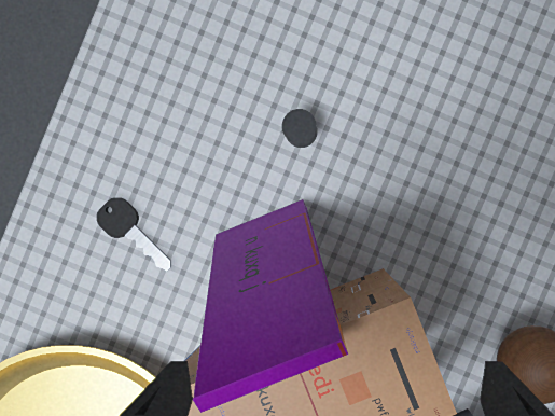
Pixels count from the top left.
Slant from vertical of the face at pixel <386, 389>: 90°
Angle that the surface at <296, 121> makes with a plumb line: 90°
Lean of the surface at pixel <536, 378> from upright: 68°
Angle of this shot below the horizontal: 84°
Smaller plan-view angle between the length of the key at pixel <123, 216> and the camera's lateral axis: 45°
